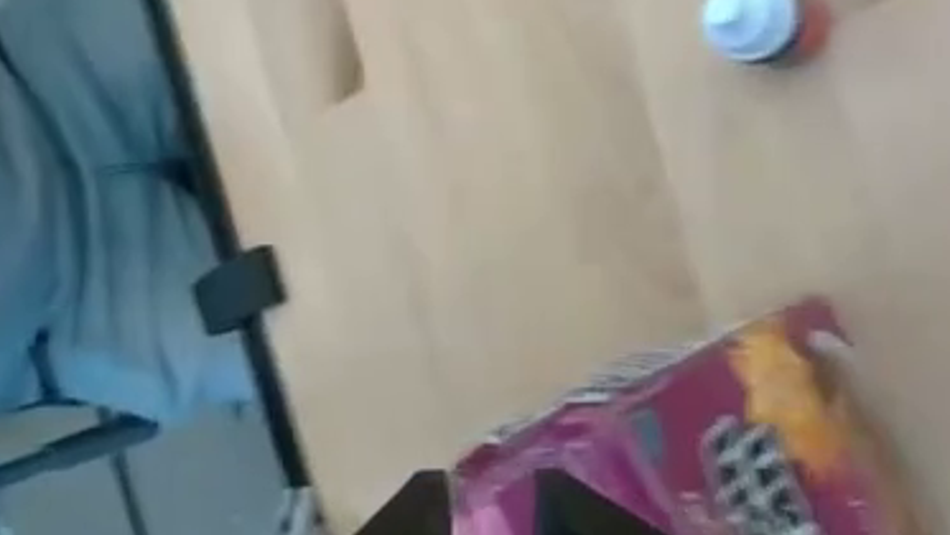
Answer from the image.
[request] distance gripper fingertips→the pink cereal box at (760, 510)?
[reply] About 6.7 centimetres.
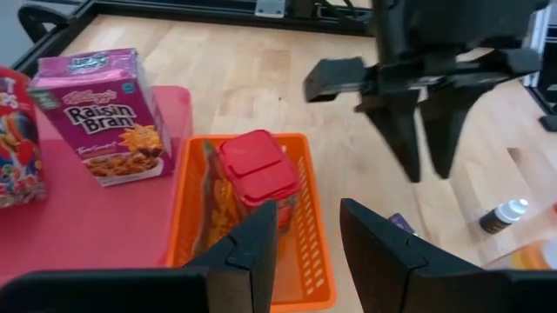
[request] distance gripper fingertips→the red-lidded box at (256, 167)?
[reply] About 10.4 centimetres.
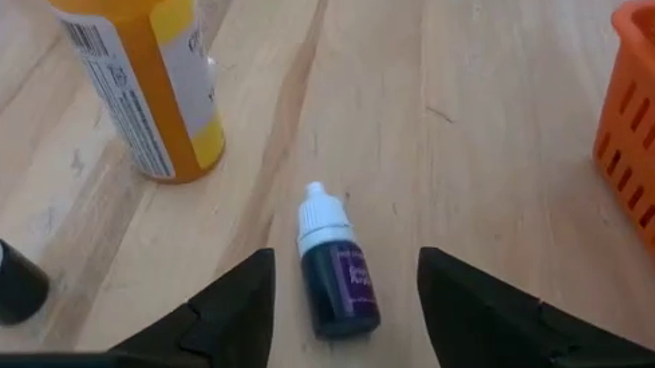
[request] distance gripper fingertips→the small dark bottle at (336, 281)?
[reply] About 1.3 centimetres.
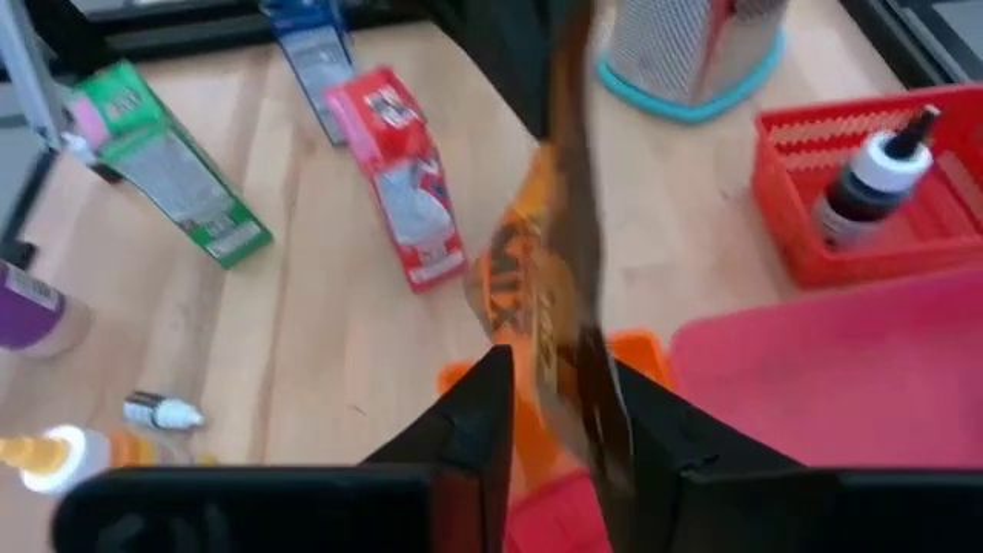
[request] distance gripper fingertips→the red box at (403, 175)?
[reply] About 16.9 centimetres.
